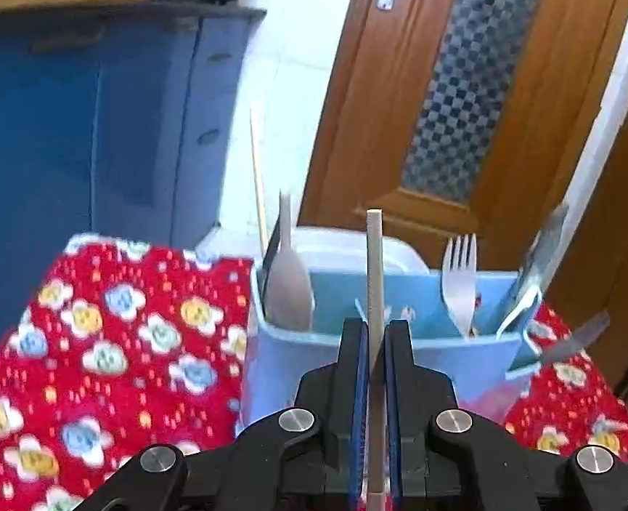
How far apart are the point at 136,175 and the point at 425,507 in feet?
3.149

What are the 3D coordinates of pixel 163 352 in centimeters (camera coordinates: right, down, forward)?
(-12.6, 8.1, 35.4)

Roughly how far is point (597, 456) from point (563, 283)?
57.00 inches

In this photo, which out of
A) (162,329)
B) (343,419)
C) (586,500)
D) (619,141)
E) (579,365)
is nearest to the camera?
(586,500)

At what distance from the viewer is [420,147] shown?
137.2cm

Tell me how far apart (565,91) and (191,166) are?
1174 mm

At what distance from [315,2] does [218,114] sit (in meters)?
0.457

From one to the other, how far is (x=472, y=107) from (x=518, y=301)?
1167mm

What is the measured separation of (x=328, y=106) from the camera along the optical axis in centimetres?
135.1

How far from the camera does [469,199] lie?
56.41 inches

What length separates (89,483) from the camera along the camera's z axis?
230mm

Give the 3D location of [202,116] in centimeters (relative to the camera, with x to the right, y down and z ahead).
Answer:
(-31.7, -37.3, 117.5)

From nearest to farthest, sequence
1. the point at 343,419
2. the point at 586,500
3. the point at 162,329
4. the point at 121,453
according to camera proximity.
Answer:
the point at 586,500 < the point at 343,419 < the point at 121,453 < the point at 162,329

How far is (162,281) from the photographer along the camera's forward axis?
422 mm

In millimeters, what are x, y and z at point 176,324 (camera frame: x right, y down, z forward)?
(-123, 62, 384)

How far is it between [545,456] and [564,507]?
0.038ft

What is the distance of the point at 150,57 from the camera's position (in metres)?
0.791

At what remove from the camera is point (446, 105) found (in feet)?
4.243

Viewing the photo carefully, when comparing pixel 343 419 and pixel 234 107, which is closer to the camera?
pixel 343 419

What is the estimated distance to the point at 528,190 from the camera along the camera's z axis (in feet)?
4.492

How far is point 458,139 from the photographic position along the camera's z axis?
134.1 cm

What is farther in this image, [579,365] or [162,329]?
[579,365]

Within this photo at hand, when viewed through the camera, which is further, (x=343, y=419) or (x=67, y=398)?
(x=67, y=398)
